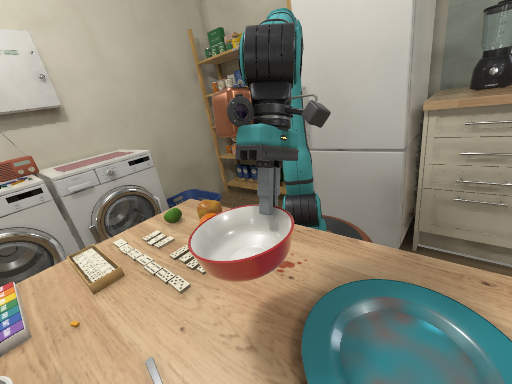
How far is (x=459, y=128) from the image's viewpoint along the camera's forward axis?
1169 millimetres

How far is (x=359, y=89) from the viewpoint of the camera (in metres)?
1.29

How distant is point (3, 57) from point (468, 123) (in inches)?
102.37

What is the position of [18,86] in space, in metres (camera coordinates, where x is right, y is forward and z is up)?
(-1.515, 1.524, 0.673)

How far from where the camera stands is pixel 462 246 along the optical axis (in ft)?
4.62

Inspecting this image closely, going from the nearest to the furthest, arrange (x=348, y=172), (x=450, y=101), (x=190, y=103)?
1. (x=450, y=101)
2. (x=348, y=172)
3. (x=190, y=103)

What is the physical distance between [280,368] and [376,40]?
139.7 cm

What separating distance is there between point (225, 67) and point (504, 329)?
2.93 meters

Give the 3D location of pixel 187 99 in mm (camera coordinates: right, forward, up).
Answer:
(-741, 2587, 1001)

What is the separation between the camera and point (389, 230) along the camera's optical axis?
1.48 metres

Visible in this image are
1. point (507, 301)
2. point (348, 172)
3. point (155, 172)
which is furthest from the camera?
point (155, 172)

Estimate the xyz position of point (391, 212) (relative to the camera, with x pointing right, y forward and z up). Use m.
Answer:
(0.812, 1.433, -0.123)

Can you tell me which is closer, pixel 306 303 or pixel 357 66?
pixel 306 303

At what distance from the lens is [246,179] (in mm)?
2975

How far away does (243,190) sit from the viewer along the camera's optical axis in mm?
3064

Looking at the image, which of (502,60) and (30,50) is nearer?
(502,60)

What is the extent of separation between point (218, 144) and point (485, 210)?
98.45 inches

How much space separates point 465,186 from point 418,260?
1.13m

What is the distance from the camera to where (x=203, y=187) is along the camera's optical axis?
2888mm

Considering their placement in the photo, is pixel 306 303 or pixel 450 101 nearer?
pixel 306 303

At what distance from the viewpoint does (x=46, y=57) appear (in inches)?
67.49

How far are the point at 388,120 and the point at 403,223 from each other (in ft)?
2.22

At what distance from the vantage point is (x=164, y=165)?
8.142 ft
